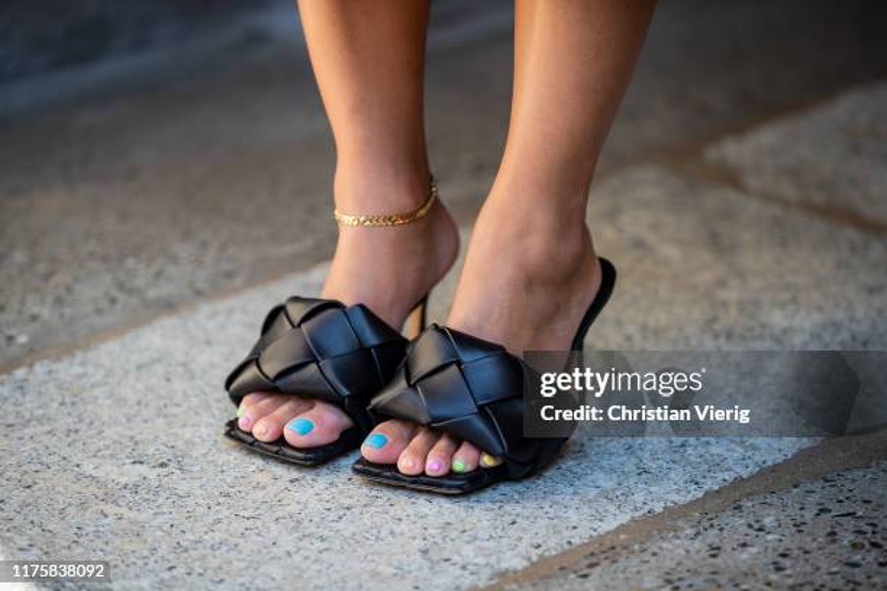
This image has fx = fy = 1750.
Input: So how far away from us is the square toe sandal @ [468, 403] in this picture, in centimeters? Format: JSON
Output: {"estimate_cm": 118.2}
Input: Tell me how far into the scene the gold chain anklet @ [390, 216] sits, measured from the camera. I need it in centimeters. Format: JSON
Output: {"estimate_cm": 128.8}
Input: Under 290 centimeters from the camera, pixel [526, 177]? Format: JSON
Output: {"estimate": true}
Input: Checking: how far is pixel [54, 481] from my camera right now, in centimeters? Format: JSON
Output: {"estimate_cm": 122.0}
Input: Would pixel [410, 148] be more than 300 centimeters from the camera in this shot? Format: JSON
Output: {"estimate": false}
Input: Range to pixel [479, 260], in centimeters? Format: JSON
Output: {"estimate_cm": 122.3}
